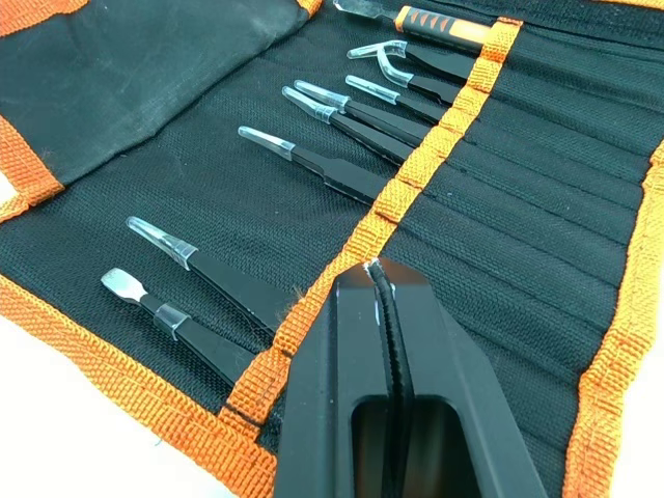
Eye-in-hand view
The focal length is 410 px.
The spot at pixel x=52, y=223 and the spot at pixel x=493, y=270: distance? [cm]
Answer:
13.0 cm.
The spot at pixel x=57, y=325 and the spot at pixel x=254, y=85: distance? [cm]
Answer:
11.0 cm.
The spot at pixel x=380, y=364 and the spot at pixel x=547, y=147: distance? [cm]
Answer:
11.3 cm.
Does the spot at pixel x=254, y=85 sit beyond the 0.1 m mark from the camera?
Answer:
Yes.
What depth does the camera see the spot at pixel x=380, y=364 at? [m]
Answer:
0.062 m.
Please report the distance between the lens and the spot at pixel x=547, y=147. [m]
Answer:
0.137 m.
